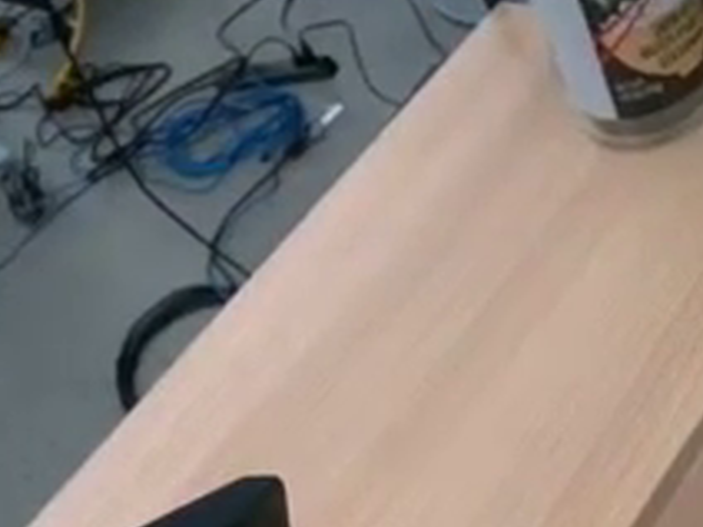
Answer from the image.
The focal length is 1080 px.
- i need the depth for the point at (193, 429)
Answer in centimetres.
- 39.2 centimetres
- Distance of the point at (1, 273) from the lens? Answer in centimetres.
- 230.9 centimetres
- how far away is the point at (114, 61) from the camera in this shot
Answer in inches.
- 107.1 inches
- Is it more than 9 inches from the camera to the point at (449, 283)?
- yes
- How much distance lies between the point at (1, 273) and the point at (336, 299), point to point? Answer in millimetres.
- 2024 millimetres
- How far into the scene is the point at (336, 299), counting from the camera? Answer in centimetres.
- 40.2 centimetres
